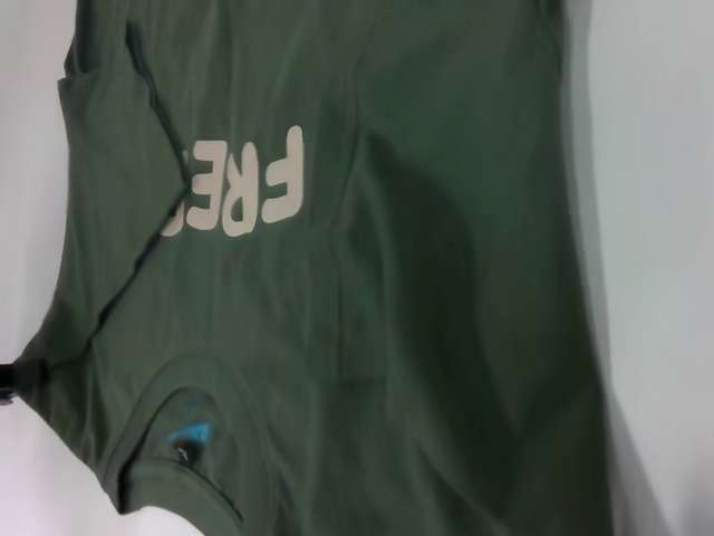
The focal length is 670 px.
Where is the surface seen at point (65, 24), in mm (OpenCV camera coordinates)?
(-284, -235, 651)

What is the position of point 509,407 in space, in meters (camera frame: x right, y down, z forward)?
(0.054, 0.050, 0.249)

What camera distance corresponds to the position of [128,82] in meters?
0.502

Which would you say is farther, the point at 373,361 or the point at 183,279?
the point at 183,279

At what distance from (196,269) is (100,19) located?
268 mm

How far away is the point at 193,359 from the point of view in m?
0.400

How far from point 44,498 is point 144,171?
11.63 inches

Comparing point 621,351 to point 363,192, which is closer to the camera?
point 621,351

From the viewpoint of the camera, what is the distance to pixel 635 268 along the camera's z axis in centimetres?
23.2

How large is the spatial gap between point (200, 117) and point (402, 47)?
0.173m

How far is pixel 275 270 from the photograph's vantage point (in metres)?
0.346

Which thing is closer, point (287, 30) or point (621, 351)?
point (621, 351)

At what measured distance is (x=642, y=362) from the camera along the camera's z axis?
231 mm

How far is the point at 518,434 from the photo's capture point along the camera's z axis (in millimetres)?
247

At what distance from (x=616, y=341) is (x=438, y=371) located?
0.065 m

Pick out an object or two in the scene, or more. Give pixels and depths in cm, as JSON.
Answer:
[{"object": "shirt", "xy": [368, 313], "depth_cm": 28.8}]

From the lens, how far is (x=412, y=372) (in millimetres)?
266

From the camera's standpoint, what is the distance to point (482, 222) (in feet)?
0.864
